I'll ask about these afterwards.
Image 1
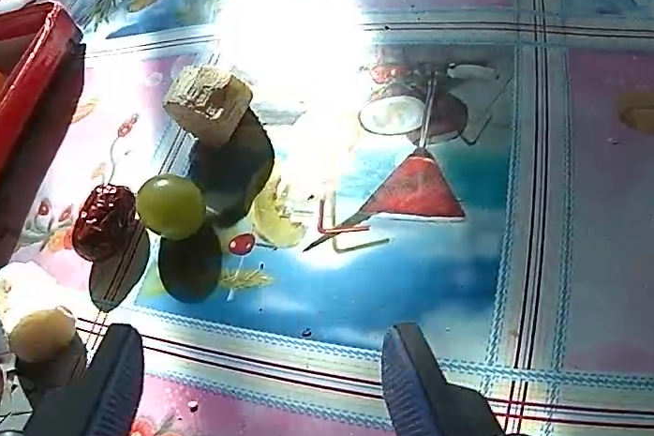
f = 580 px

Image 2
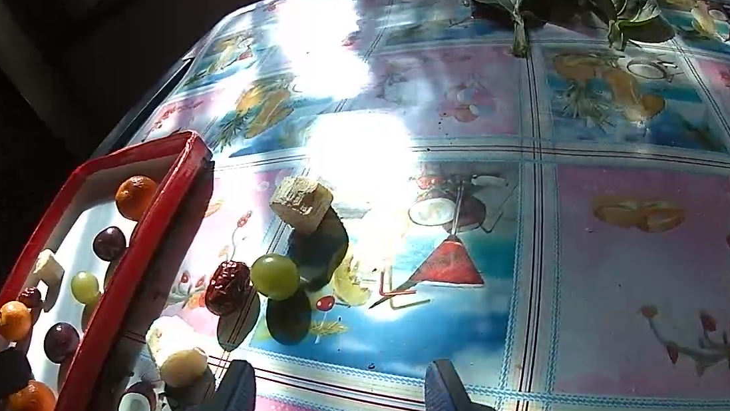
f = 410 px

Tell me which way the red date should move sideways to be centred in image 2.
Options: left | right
right
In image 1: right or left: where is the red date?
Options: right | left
left
